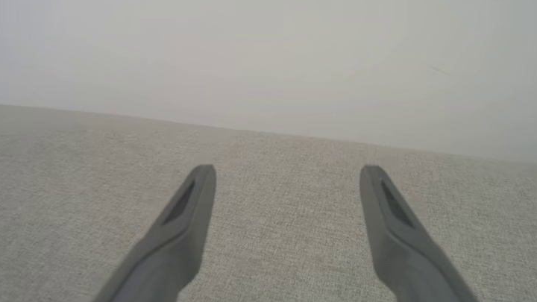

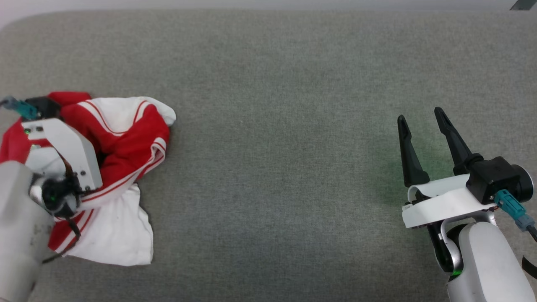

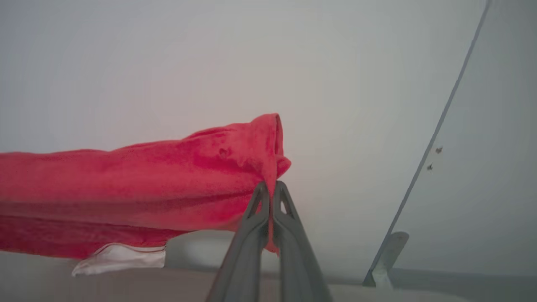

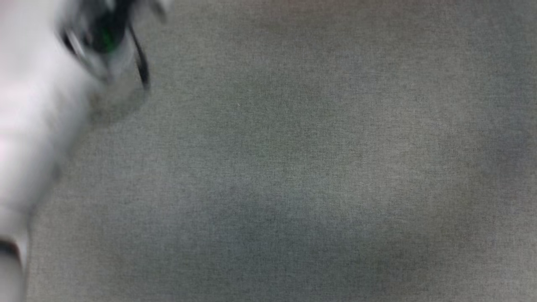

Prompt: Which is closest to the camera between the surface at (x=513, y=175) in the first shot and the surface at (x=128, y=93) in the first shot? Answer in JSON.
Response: {"estimate": "surface at (x=513, y=175) in the first shot"}

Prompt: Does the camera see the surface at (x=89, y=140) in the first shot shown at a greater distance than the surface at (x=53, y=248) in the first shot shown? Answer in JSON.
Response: {"estimate": true}

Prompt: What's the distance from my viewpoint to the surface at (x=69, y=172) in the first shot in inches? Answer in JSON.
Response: {"estimate_in": 12}

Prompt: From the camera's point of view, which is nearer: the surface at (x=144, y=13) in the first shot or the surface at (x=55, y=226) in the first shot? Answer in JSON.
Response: {"estimate": "surface at (x=55, y=226) in the first shot"}

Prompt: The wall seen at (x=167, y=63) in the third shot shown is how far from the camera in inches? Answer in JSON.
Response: {"estimate_in": 10}

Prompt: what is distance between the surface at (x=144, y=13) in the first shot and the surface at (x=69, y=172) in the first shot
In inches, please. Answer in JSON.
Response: {"estimate_in": 11}

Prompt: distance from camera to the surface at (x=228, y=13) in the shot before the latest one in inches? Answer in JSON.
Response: {"estimate_in": 9}

